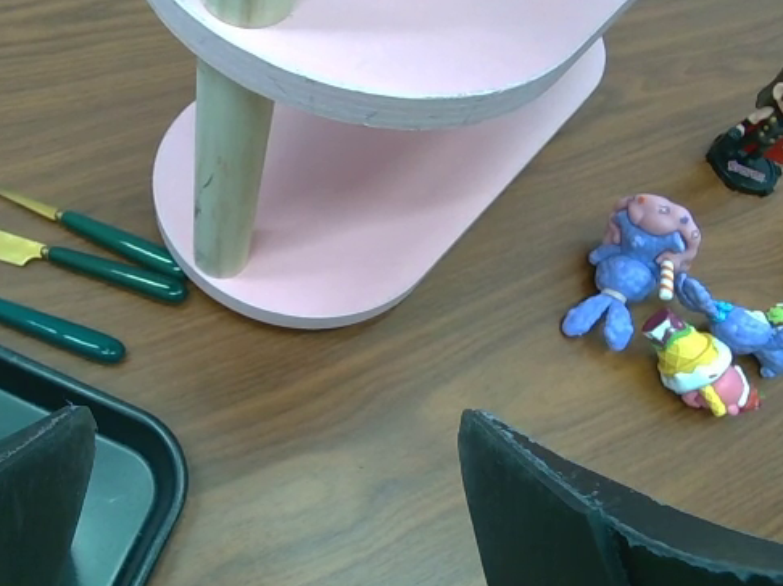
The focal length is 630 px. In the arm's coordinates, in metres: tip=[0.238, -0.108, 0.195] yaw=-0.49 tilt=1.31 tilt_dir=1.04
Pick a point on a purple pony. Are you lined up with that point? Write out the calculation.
Purple pony: pixel (777, 337)
Where the gripper would land if lowered vertically: (240, 531)
Offset right in the picture ~ 0.320 m
Offset up in the picture ~ 0.113 m
Picture right, in the arm's axes = (cos(yaw), sin(yaw)) = (cos(-0.49), sin(-0.49)) = (0.882, -0.471)
Picture up, in the arm's axes = (-sin(yaw), cos(yaw)) = (0.471, 0.882)
Move = offset right * picture right + offset up * picture up = 0.320 * (0.882, -0.471) + 0.113 * (0.471, 0.882) = (0.335, -0.051) m
Target = tip + move = (0.238, -0.108) + (0.335, -0.051) = (0.573, -0.159) m
Distance to move = sqrt(0.335**2 + (-0.051)**2) = 0.339 m
Lined up (within 0.02 m)? 0.339 >= 0.02, so no
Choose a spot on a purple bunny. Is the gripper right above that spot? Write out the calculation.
Purple bunny: pixel (651, 231)
Where the gripper would land if lowered vertically: (240, 531)
Offset right in the picture ~ 0.235 m
Offset up in the picture ~ 0.167 m
Picture right, in the arm's axes = (cos(yaw), sin(yaw)) = (cos(-0.49), sin(-0.49)) = (0.882, -0.471)
Picture up, in the arm's axes = (-sin(yaw), cos(yaw)) = (0.471, 0.882)
Move = offset right * picture right + offset up * picture up = 0.235 * (0.882, -0.471) + 0.167 * (0.471, 0.882) = (0.286, 0.037) m
Target = tip + move = (0.238, -0.108) + (0.286, 0.037) = (0.524, -0.071) m
Distance to move = sqrt(0.286**2 + 0.037**2) = 0.288 m
Lined up (within 0.02 m)? 0.288 >= 0.02, so no
